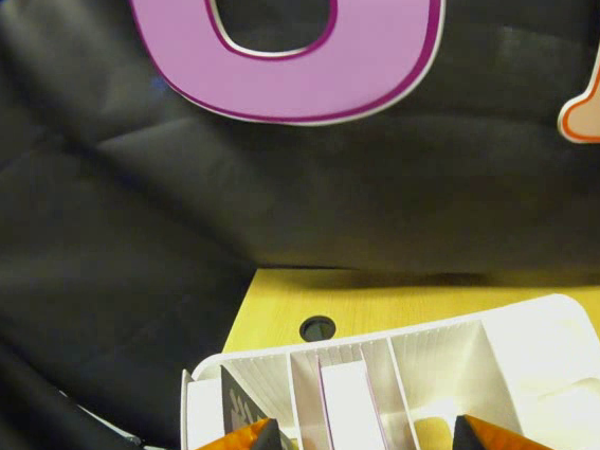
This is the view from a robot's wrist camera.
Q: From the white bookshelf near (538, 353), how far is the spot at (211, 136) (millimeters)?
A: ~358 millimeters
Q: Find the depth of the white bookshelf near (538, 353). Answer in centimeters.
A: ~19.0 centimeters
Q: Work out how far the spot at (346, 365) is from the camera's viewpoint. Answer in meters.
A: ~0.175 meters
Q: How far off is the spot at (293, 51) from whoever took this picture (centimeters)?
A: ~22.5 centimeters
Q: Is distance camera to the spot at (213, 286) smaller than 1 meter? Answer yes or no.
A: yes
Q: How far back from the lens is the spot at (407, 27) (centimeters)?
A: ~17.5 centimeters
